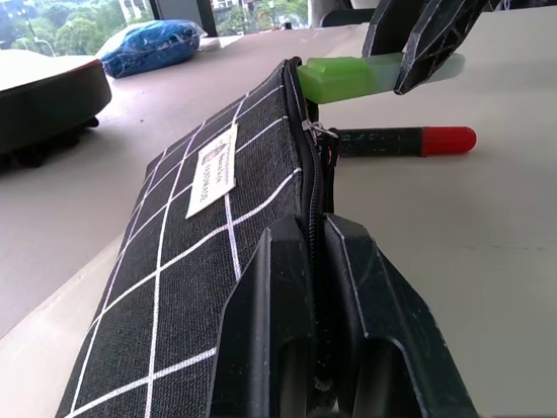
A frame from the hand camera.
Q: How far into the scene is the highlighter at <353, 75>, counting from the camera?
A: 19.1 cm
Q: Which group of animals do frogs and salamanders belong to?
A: Amphibians
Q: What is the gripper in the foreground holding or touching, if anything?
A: The edge of the pouch
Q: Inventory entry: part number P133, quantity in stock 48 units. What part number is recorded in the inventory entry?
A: P133
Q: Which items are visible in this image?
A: Pouch, green highlighter-like object, red-ended marker, blue plastic-wrapped item, grippers, table
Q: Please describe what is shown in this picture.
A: A robotic gripper is at the edge of a black pouch with a white grid pattern on a pale table, while a second gripper holds a green object above a dark marker with a red end.
